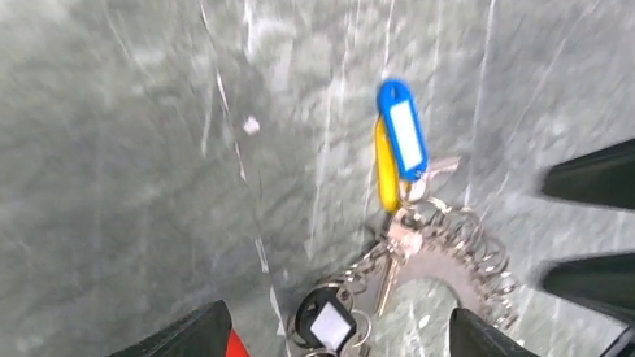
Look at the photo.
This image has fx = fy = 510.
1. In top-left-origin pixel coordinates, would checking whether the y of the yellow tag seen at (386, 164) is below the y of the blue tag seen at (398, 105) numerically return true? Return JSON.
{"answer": "no"}
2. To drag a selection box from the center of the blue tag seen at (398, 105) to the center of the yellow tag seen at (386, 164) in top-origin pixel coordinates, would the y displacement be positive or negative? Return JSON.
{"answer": "positive"}
